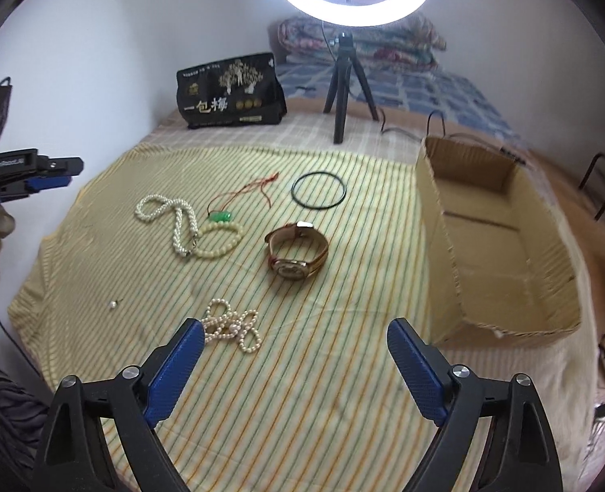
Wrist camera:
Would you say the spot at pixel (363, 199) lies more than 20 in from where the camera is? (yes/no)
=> no
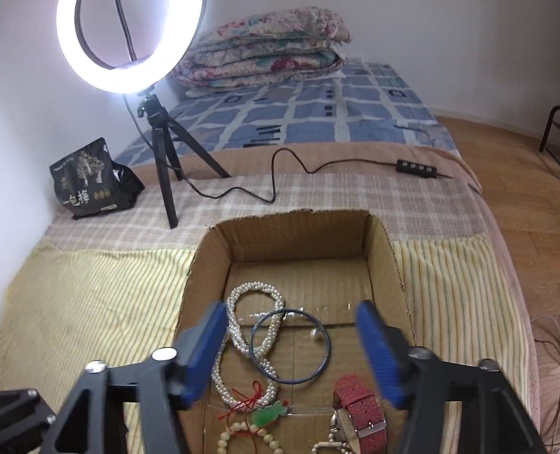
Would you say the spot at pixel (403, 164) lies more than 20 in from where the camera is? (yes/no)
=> no
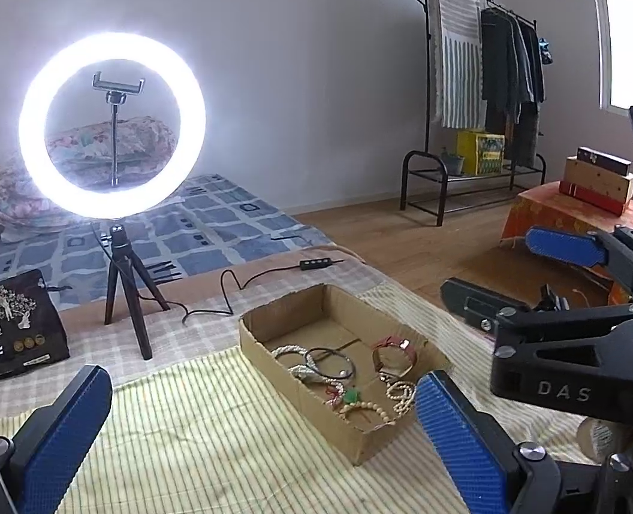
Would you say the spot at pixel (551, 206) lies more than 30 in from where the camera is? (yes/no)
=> yes
